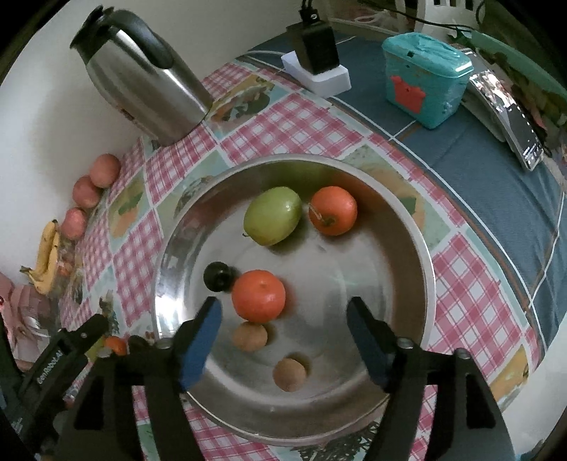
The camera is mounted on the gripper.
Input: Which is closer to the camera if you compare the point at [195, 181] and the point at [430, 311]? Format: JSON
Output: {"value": "point at [430, 311]"}
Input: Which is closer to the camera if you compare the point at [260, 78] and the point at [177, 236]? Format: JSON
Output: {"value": "point at [177, 236]"}
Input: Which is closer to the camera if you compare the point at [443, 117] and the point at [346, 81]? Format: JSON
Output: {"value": "point at [443, 117]"}
